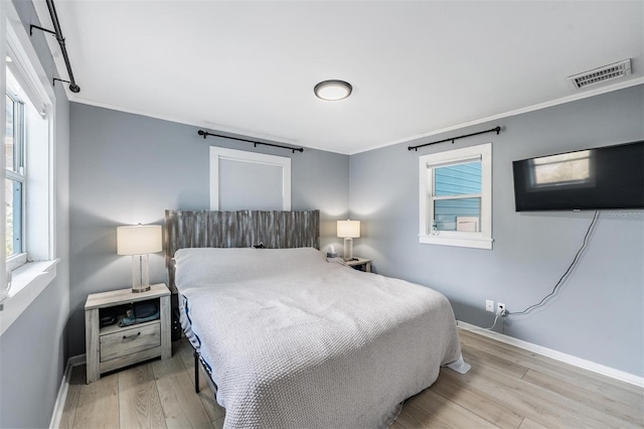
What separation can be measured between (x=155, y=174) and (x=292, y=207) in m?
1.74

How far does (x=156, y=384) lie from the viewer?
6.97ft

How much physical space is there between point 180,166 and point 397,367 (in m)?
2.86

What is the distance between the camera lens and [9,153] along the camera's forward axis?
1399 millimetres

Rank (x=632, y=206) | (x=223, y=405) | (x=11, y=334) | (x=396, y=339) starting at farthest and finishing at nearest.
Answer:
(x=632, y=206), (x=396, y=339), (x=223, y=405), (x=11, y=334)

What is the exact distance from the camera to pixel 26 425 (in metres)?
1.20

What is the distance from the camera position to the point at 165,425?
5.59 ft

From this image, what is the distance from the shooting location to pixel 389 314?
183 centimetres

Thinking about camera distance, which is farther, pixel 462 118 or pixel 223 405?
pixel 462 118

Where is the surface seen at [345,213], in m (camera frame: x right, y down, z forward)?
(0.40, -0.01, 4.58)

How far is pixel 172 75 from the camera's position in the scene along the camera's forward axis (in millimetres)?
2064

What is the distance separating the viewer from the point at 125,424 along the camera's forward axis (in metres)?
1.71

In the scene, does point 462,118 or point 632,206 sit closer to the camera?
point 632,206

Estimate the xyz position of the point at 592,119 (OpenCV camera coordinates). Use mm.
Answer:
(2356, -829, 2346)

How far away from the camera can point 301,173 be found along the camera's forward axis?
158 inches

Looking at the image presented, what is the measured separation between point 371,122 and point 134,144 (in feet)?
8.31

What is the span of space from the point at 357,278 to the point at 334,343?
4.35ft

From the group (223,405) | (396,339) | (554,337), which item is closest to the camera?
(223,405)

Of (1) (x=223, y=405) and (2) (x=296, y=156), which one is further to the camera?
(2) (x=296, y=156)

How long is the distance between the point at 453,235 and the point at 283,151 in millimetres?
2512

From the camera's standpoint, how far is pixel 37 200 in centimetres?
167

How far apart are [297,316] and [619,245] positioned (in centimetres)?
270

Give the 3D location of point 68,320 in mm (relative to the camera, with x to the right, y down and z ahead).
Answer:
(-2233, 937, 2373)
